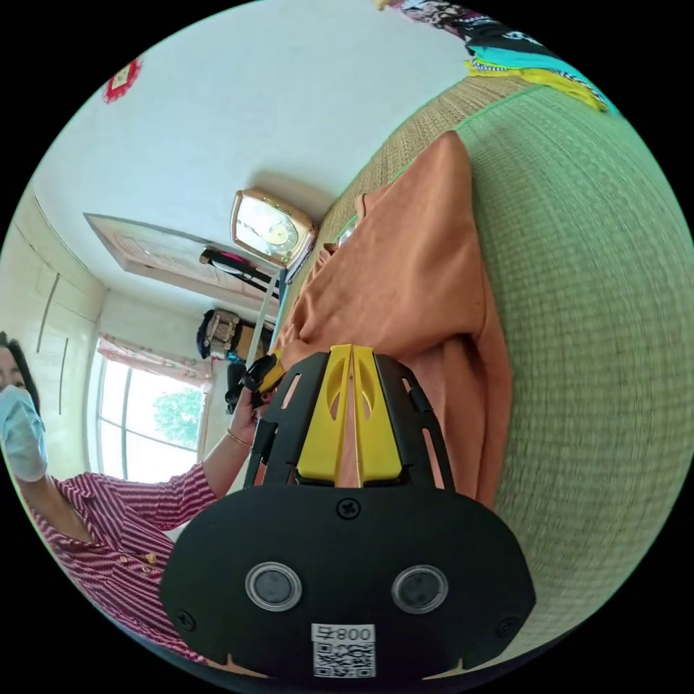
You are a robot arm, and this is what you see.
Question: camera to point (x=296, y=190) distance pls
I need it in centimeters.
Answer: 57.3 centimeters.

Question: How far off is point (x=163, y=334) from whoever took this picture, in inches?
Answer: 72.8 inches.

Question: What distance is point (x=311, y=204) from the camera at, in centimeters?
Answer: 63.4 centimeters.

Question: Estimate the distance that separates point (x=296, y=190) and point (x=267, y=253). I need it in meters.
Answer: 0.369 meters.

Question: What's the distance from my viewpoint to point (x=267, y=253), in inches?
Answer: 34.1 inches.

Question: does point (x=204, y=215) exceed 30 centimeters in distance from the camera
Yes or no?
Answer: Yes.

